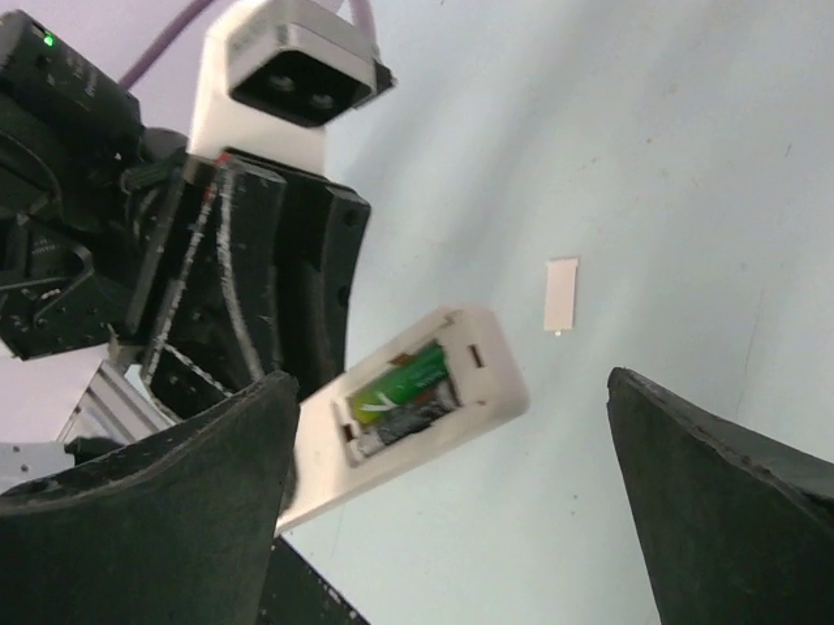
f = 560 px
Prompt: Are my fingertips within 3 centimetres of the dark greenish battery @ <420, 370>? (Y/N)
Response: Y.

